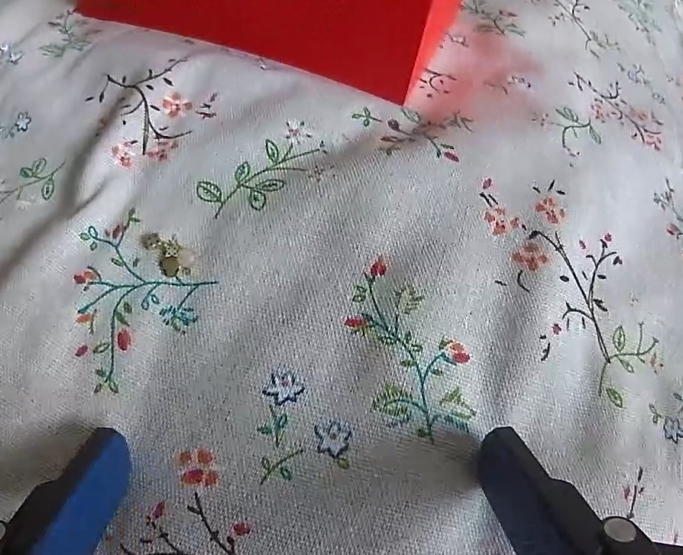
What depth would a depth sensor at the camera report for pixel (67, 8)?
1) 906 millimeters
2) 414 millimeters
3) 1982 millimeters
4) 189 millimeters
4
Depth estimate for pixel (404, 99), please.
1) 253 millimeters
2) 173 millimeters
2
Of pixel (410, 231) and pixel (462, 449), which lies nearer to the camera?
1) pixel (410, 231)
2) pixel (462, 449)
2
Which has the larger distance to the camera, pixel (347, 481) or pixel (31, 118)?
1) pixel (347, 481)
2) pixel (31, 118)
2
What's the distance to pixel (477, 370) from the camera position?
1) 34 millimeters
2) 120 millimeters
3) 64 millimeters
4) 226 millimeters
2
